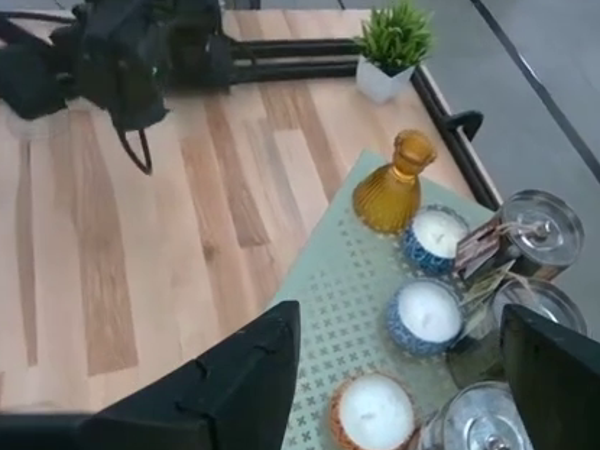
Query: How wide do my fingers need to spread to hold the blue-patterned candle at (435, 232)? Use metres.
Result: Around 0.048 metres across.
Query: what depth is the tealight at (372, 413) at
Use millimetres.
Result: Around 333 millimetres.
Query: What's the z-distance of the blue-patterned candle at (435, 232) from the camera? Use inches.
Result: It's 16.9 inches away.
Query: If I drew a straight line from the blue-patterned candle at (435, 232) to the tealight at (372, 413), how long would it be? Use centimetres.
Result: The distance is about 17.3 centimetres.
